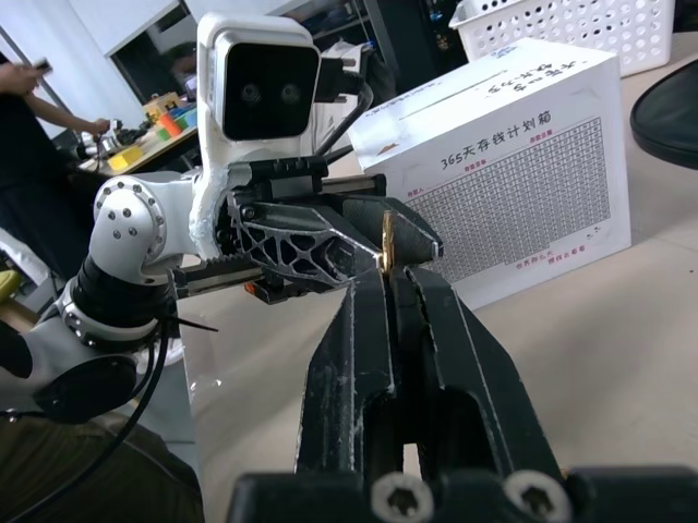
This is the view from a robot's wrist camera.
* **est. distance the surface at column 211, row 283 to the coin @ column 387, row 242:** 104 millimetres
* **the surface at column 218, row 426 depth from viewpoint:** 353 millimetres
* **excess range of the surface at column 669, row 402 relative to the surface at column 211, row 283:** 44 millimetres
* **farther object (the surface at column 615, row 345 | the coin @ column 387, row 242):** the surface at column 615, row 345
